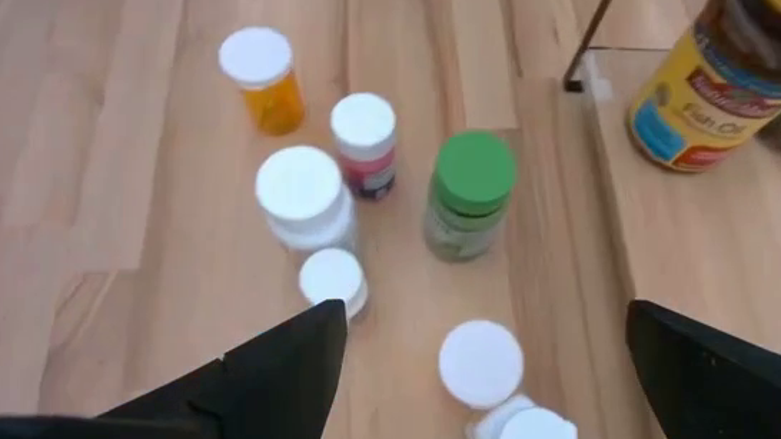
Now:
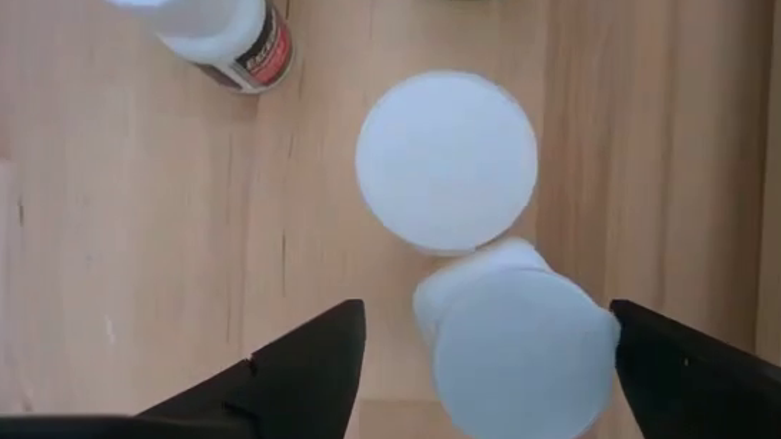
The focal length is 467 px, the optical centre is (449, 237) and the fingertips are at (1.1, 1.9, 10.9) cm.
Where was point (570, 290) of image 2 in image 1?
[551, 416]
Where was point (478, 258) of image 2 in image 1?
[501, 406]
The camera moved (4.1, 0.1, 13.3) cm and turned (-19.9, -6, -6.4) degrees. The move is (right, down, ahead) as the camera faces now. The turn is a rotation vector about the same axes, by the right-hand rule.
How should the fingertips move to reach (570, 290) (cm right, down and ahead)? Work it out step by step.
Match in image 1: (551, 416)
Lens distortion: small
Without the rotation = (551, 416) rotated by (19.9, 6, 6.4) degrees = (584, 260)
Shift in y = 260 - 290 = -30 px
Pixels from centre = 260 - 237 = 23 px
Depth = (focal length * move down - pixels from centre * move ahead) / shift = (467 * 0.1 - 23 * 13.3) / (-30) = (46.7 - 305.9) / (-30) = -259.2 / (-30) = 8.6 cm
Right of the camera = (x - centre x) * depth / focal length = (570 - 449) * 8.6 / 467 = 2.2 cm
Down from the camera = (y - centre y) * depth / focal length = (290 - 237) * 8.6 / 467 = 1.0 cm
From the fingertips = (right, down, depth) - fingertips = (2.2, 1.0, 8.6) - (1.1, 1.9, 10.9) = (1.1, -0.9, -2.3) cm
Between the fingers? maybe
